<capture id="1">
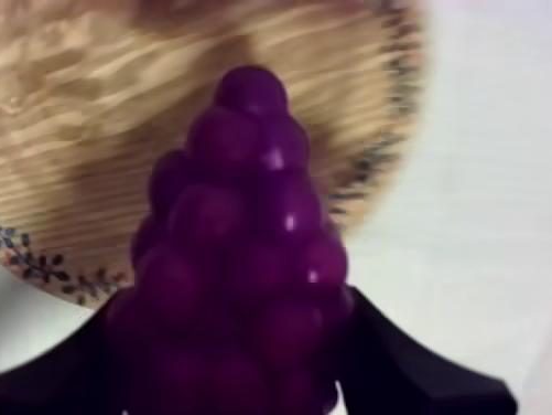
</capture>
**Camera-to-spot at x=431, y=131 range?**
25.9 cm

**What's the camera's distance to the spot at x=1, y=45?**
18.0 cm

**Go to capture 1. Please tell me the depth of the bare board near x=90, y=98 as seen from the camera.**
20.3 cm

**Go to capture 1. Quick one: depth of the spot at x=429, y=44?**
23.8 cm

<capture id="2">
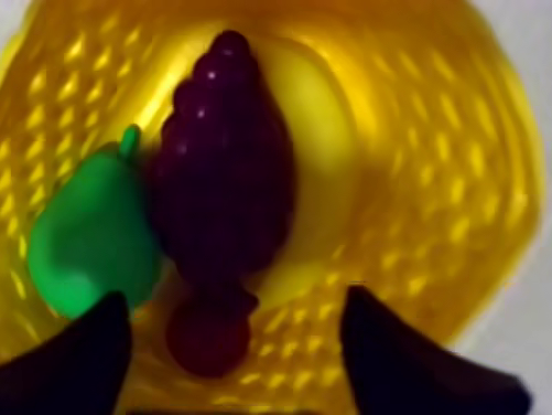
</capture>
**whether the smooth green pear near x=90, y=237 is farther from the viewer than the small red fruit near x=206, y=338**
nope

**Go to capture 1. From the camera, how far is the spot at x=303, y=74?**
22.6 cm

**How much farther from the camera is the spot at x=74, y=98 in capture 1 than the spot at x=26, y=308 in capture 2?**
3.7 cm

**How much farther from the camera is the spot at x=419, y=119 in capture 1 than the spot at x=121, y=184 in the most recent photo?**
7.8 cm

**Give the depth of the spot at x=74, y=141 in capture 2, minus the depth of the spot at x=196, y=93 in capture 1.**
-5.2 cm

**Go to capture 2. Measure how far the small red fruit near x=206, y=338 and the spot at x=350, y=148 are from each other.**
11.4 cm

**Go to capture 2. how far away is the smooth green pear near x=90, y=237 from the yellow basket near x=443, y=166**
15.5 cm

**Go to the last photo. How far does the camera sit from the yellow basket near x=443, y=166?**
18.2 cm

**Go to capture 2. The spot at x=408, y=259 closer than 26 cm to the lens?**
yep

